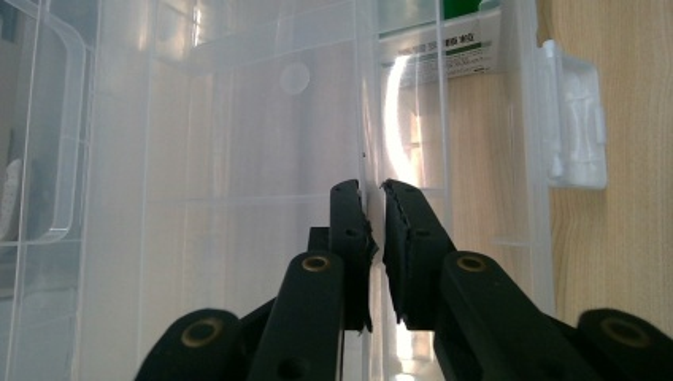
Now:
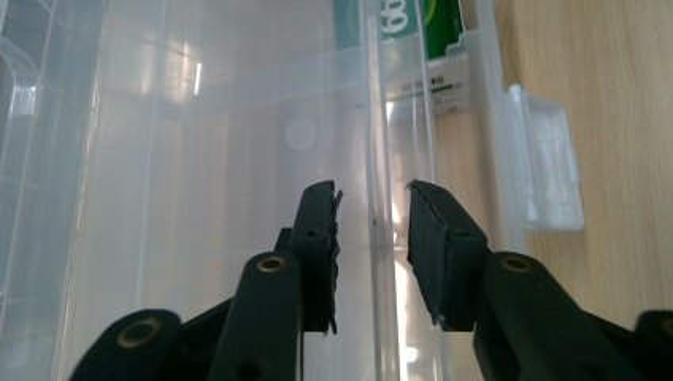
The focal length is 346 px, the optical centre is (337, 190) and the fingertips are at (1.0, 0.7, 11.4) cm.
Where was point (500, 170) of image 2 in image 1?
[528, 126]
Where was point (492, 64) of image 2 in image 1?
[527, 19]
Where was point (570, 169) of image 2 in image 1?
[597, 129]
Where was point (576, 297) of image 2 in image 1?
[591, 258]
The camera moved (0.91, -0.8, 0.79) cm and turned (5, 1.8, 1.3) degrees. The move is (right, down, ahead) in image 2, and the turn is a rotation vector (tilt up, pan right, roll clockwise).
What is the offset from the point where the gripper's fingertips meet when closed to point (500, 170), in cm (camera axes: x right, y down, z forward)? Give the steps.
Same point in image 1: (528, 126)
Lens distortion: small
Corrected for the turn = (528, 126) rotated by (-5, -1.8, -1.3) degrees = (511, 154)
Disparity in y = 154 - 170 = -16 px
Pixels from centre = 154 - 190 = -36 px
Depth = (focal length * move down - pixels from centre * move ahead) / disparity = (346 * (-0.8) - (-36) * 0.79) / (-16) = (-276.8 - (-28.44)) / (-16) = -248.36 / (-16) = 15.5 cm
Right of the camera = (x - centre x) * depth / focal length = (500 - 337) * 15.5 / 346 = 7.3 cm
Down from the camera = (y - centre y) * depth / focal length = (170 - 190) * 15.5 / 346 = -0.9 cm
Offset = (right, down, depth) - fingertips = (7.3, -0.9, 15.5) - (1.0, 0.7, 11.4) = (6.3, -1.6, 4.1) cm
If I closed now, would that point be between the fingertips? no
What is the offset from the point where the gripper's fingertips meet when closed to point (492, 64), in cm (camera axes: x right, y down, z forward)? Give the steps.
Same point in image 1: (527, 19)
Lens distortion: small
Corrected for the turn = (527, 19) rotated by (-5, -1.8, -1.3) degrees = (503, 54)
Disparity in x = 503 - 492 = 11 px
Pixels from centre = 503 - 337 = 166 px
Depth = (focal length * move right - pixels from centre * move ahead) / disparity = (346 * 0.91 - 166 * 0.79) / 11 = (314.86 - 131.14) / 11 = 183.72 / 11 = 16.7 cm
Right of the camera = (x - centre x) * depth / focal length = (492 - 337) * 16.7 / 346 = 7.5 cm
Down from the camera = (y - centre y) * depth / focal length = (64 - 190) * 16.7 / 346 = -6.1 cm
Offset = (right, down, depth) - fingertips = (7.5, -6.1, 16.7) - (1.0, 0.7, 11.4) = (6.5, -6.8, 5.3) cm
If I closed now, would that point be between the fingertips? no
